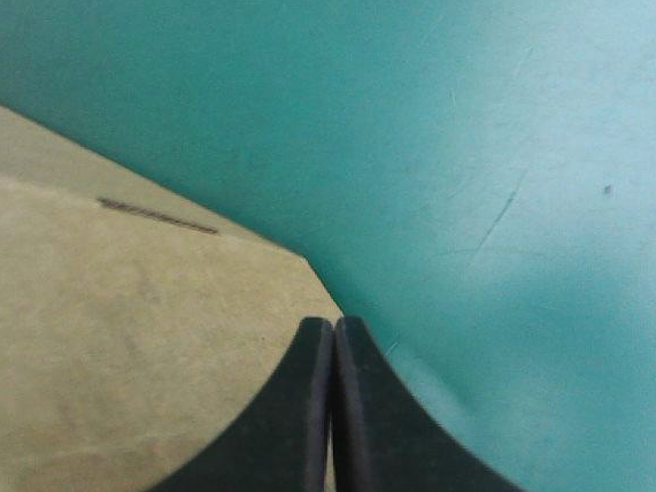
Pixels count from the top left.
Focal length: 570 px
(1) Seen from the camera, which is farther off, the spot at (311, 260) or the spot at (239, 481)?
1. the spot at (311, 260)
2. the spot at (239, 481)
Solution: 1
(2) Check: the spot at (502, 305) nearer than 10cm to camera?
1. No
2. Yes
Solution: 1
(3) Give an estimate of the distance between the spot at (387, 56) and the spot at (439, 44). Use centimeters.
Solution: 2.5cm.
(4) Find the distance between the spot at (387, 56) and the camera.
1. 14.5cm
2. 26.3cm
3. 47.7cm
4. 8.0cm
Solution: 2
